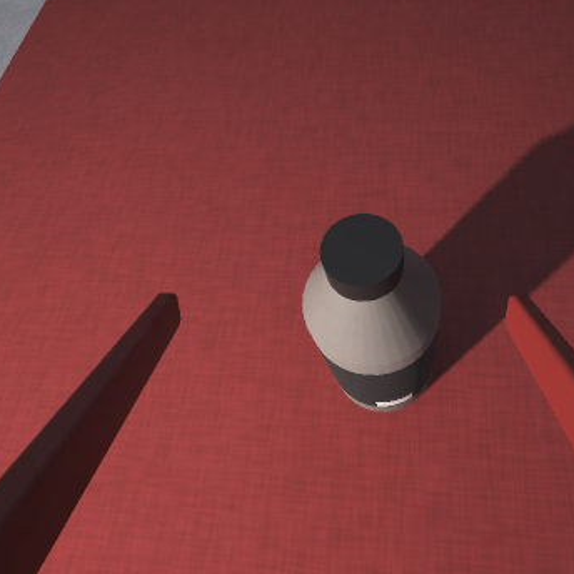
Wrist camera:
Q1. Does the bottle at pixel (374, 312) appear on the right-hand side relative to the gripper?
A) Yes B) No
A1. A

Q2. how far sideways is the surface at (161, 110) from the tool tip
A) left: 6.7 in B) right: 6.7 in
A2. A

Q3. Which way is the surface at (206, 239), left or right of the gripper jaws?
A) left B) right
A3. A

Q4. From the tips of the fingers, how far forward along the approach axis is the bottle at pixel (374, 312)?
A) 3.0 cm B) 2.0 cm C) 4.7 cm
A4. C

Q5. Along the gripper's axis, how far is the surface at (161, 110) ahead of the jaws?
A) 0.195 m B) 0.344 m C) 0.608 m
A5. B

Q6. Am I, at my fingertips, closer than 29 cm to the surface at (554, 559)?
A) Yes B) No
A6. A

